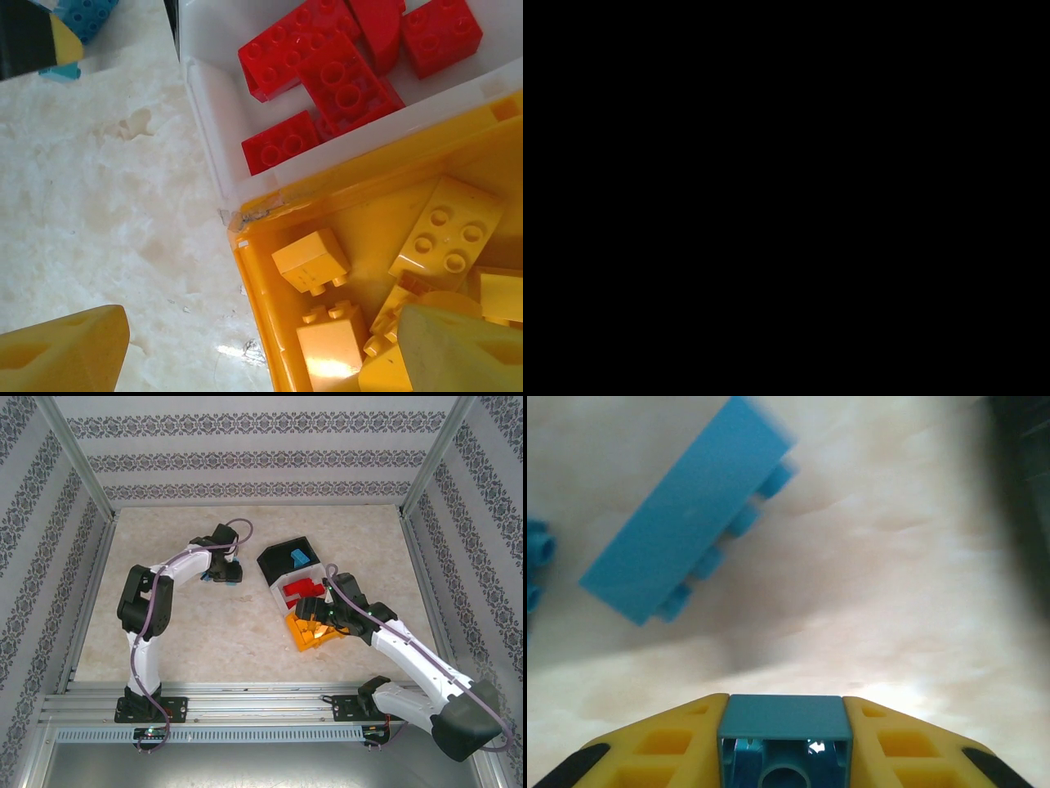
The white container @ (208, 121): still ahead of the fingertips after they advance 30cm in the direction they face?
Nope
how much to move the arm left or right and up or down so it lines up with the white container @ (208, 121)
Left by 3.4cm and up by 2.8cm
